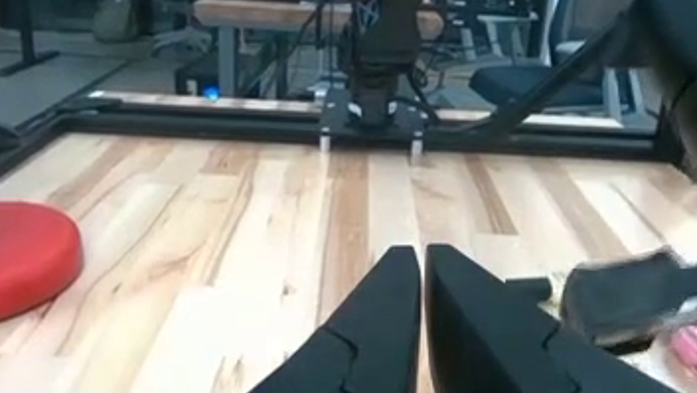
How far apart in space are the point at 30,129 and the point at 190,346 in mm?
431

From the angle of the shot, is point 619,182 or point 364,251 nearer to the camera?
point 364,251

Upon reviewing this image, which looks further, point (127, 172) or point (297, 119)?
point (297, 119)

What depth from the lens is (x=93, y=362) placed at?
1.268ft

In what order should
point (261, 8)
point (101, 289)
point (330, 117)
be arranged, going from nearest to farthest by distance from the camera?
point (101, 289) < point (330, 117) < point (261, 8)

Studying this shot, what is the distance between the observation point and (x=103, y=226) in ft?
1.791

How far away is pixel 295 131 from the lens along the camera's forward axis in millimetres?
764

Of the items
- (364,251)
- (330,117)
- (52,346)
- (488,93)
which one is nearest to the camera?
(52,346)

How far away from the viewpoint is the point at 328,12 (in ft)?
6.033

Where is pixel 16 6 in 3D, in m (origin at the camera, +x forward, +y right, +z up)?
(3.677, -1.918, 1.098)

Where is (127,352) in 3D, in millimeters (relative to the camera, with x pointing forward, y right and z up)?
(397, -134, -94)

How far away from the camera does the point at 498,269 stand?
0.506 metres

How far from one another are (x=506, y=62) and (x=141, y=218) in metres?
2.340

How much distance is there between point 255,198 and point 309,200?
5.0 centimetres

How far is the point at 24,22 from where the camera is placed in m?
3.685

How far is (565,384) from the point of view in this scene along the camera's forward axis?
6.1 centimetres

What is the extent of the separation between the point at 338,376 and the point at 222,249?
1.531 feet

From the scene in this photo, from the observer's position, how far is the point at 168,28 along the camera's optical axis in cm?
377.6

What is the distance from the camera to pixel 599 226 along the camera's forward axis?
58.7 centimetres

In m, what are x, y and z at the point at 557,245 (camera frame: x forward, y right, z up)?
(0.550, 0.181, -0.042)

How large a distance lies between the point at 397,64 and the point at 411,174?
0.124 meters

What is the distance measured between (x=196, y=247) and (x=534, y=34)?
7.437ft
